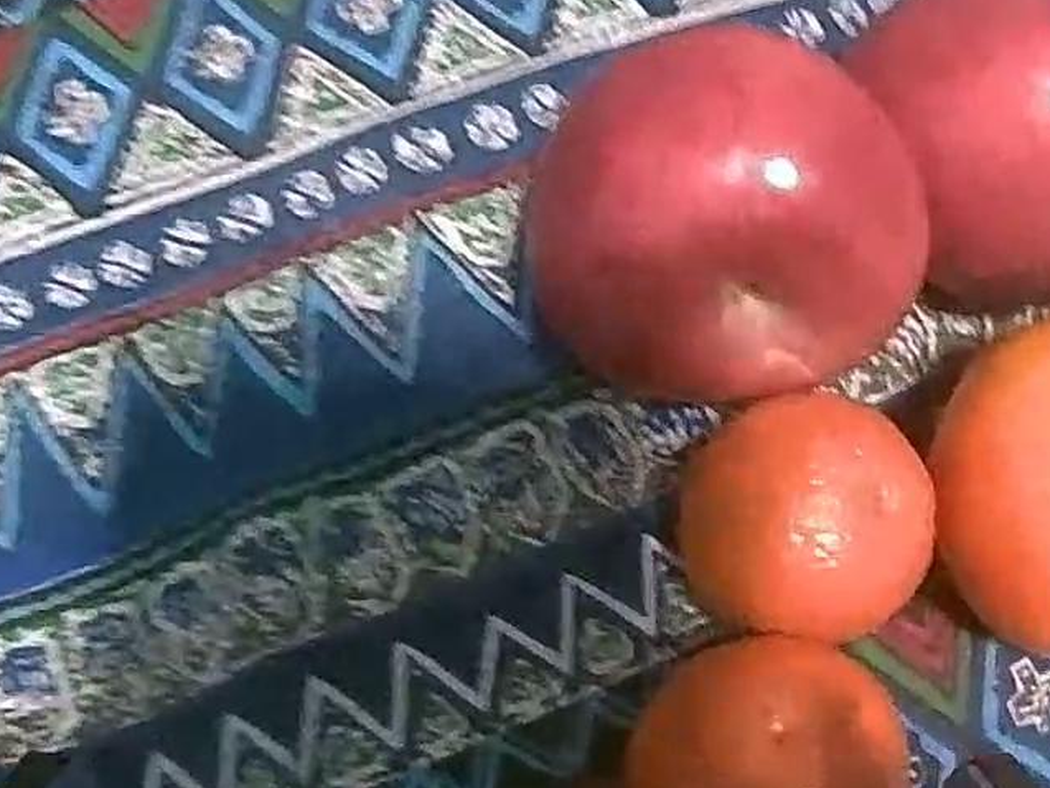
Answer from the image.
Of the red apple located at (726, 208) and the small orange fruit located at (808, 506), the narrower object in reality is the small orange fruit.
Vertical direction in the photo, the red apple to the small orange fruit located at (808, 506): down.
